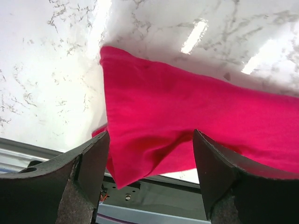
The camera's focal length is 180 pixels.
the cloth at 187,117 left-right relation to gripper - right
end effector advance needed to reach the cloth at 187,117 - 5.6 cm
